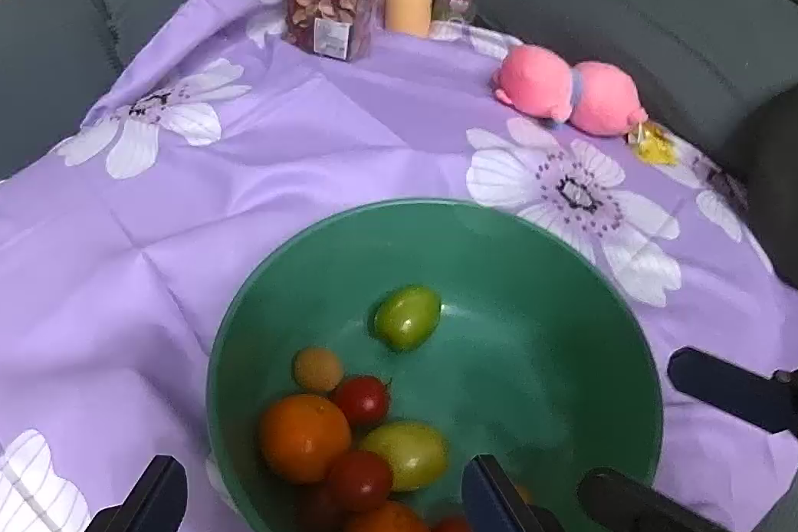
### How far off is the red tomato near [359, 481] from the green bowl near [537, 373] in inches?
approx. 5.2 inches

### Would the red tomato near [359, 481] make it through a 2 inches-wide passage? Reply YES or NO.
YES

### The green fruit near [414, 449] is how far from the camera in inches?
approx. 8.5 inches

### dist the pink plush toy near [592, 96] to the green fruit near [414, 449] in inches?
approx. 17.4 inches

